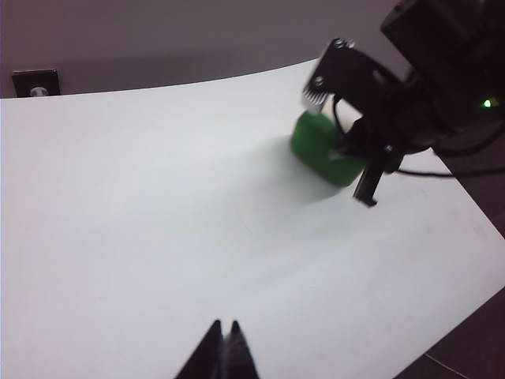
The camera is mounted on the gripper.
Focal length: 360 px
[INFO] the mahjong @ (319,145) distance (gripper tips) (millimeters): 361
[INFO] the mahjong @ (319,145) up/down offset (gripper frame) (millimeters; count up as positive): -84
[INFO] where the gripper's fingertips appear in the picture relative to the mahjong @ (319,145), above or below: below
